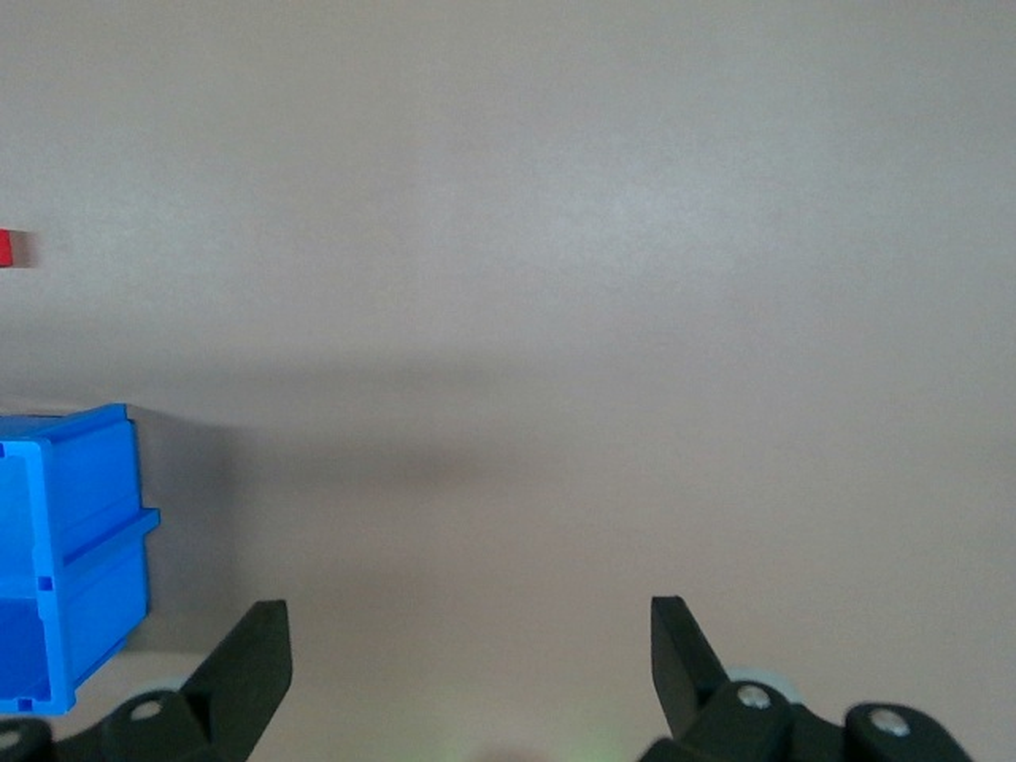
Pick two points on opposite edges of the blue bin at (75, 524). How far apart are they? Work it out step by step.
True span ≈ 24.9 cm
Opposite edges: (79, 413), (79, 686)
Span in the image = 686 - 413 = 273 px
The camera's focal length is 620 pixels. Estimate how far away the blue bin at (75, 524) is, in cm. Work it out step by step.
Depth = focal length · true span / span in the image = 620 · 24.9 / 273 = 56.5 cm
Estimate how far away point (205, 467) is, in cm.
65.0
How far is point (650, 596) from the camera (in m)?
0.655
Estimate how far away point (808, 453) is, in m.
0.623
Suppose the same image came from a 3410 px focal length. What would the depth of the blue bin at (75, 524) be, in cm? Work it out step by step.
Depth = focal length · true span / span in the image = 3410 · 24.9 / 273 = 311.0 cm
